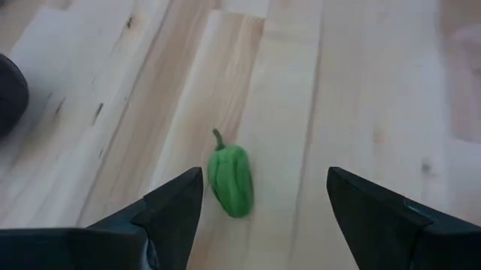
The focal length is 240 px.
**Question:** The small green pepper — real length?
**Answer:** Approximately 0.040 meters

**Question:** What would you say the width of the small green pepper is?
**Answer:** Approximately 0.024 meters

